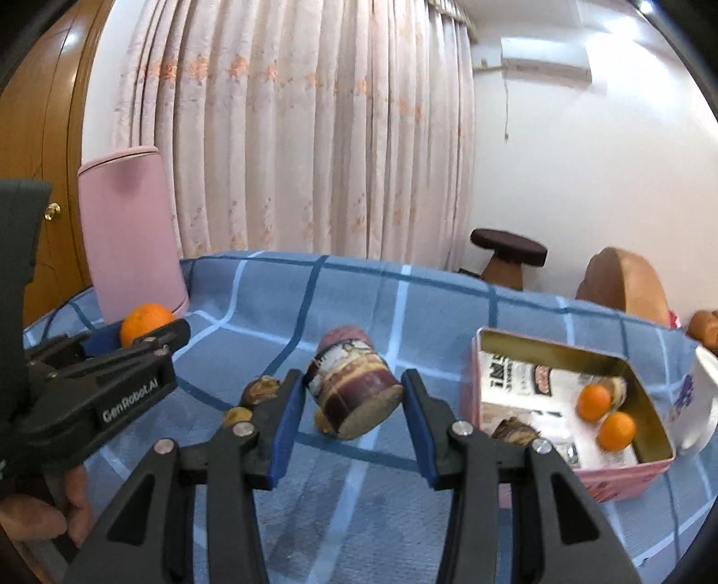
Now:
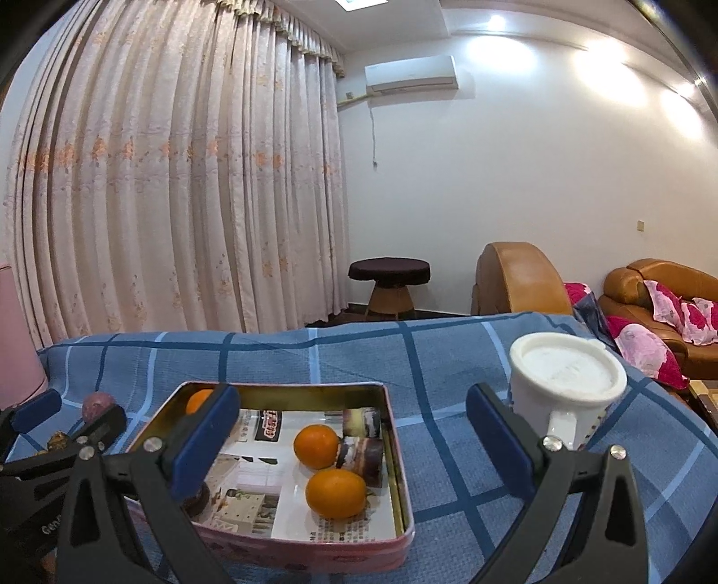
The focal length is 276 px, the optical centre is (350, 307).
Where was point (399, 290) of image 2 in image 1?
[514, 266]
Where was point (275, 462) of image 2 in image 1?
[559, 415]
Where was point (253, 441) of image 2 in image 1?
[534, 395]
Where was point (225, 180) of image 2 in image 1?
[369, 121]
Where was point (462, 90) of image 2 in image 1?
[594, 84]
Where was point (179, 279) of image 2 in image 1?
[313, 210]
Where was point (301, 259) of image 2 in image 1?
[426, 214]
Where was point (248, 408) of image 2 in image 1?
[524, 362]
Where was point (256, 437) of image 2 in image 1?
[535, 391]
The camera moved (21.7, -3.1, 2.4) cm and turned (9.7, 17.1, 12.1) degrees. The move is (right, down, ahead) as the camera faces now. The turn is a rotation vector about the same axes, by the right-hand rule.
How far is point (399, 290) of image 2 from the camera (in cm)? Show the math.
Same point in image 1: (514, 266)
Lens distortion: too large to triangulate
Estimated depth ≈ 204.9 cm
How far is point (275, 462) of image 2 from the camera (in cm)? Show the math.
Same point in image 1: (559, 415)
Lens distortion: too large to triangulate
Estimated depth ≈ 19.8 cm
